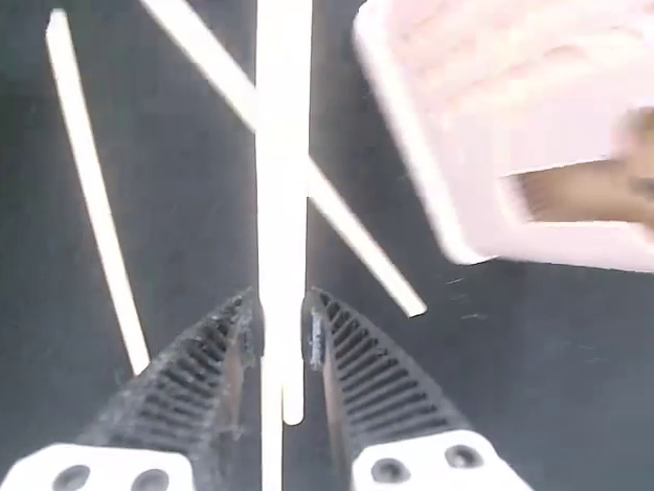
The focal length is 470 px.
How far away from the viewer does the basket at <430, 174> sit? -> 9.3 inches.
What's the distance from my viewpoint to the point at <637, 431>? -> 12.5 inches.
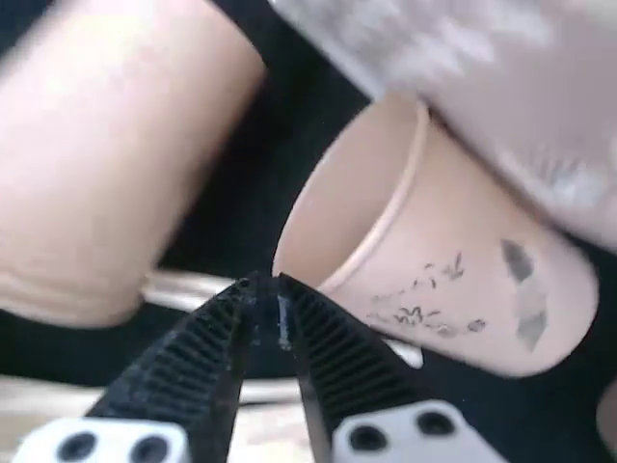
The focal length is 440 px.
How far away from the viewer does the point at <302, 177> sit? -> 6.6 inches.
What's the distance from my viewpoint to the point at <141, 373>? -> 3.6 inches.
